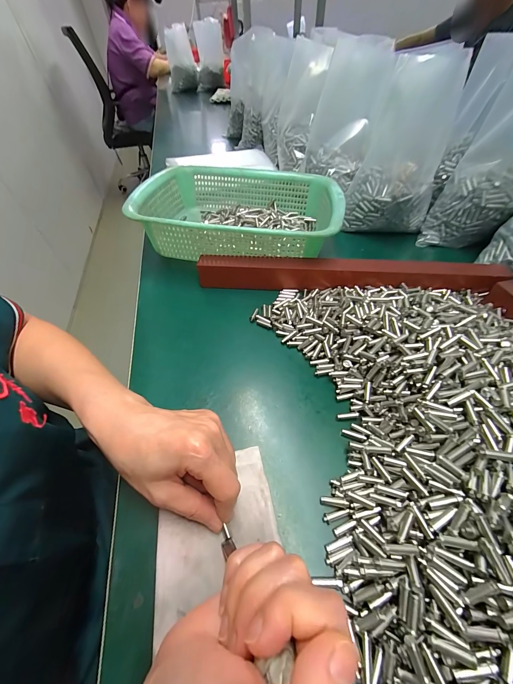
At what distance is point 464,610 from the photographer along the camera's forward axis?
14.4 cm

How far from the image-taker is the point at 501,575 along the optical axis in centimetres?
14.3

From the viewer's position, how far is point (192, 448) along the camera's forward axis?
17.2cm

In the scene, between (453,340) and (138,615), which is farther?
(453,340)

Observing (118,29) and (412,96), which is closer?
(412,96)

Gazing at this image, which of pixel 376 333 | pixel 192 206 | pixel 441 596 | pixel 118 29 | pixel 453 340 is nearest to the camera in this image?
pixel 441 596

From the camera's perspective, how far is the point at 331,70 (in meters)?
0.461

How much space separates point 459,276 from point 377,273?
10.2 centimetres

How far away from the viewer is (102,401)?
8.29 inches

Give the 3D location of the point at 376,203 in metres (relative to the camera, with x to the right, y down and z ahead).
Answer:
(0.189, -0.218, 0.417)

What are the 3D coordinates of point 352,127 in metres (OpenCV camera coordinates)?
(0.160, -0.356, 0.440)

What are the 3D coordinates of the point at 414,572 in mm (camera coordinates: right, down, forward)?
(96, 140, 161)

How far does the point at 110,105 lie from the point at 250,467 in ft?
8.934

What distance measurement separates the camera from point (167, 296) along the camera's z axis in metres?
0.439

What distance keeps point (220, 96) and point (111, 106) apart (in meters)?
1.386

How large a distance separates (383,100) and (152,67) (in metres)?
2.047

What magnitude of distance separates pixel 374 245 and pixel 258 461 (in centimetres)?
41.9

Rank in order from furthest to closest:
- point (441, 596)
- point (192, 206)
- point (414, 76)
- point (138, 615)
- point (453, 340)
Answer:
point (192, 206)
point (414, 76)
point (453, 340)
point (138, 615)
point (441, 596)

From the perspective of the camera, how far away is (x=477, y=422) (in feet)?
0.629

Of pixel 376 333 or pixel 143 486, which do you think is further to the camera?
pixel 376 333

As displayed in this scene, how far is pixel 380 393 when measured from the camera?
0.819ft

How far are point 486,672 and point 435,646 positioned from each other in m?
0.021

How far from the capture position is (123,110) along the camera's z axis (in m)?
1.953
